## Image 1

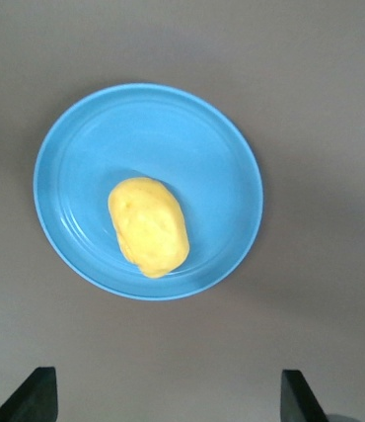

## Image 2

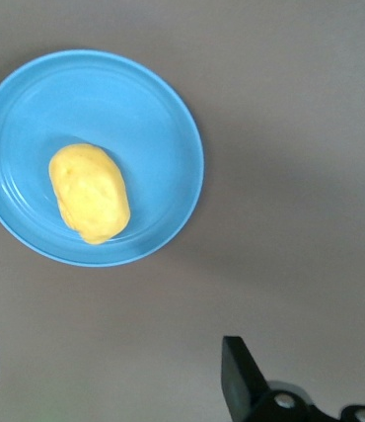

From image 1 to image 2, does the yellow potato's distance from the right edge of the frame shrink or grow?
grow
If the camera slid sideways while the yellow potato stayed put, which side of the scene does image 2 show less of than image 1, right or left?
left
